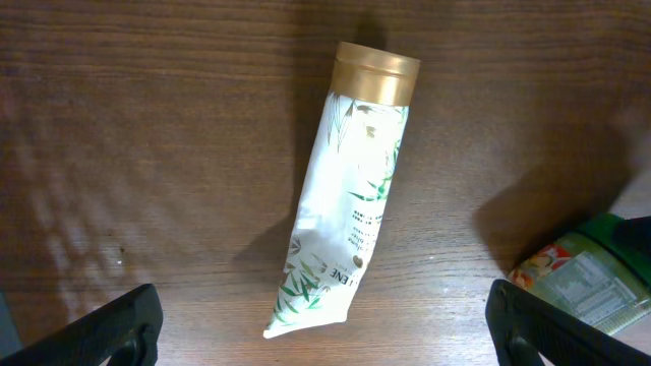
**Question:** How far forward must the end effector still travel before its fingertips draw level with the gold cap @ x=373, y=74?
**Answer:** Along the tool axis, the gold cap @ x=373, y=74 sits beyond the tool tip by 107 mm.

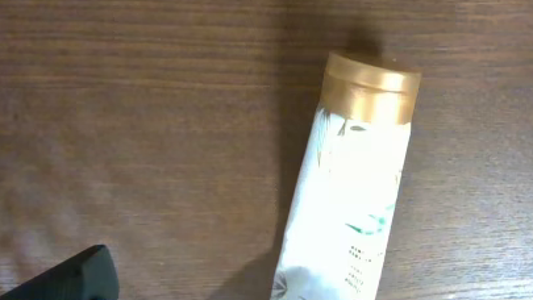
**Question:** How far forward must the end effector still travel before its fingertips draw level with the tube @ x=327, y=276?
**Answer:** Along the tool axis, the tube @ x=327, y=276 sits beyond the tool tip by 102 mm.

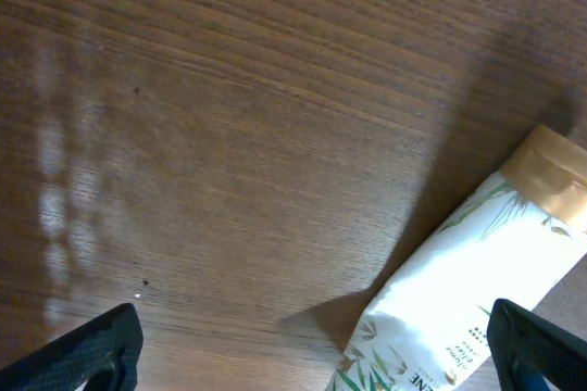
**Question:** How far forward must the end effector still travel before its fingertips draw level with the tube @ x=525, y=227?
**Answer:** Along the tool axis, the tube @ x=525, y=227 sits beyond the tool tip by 55 mm.

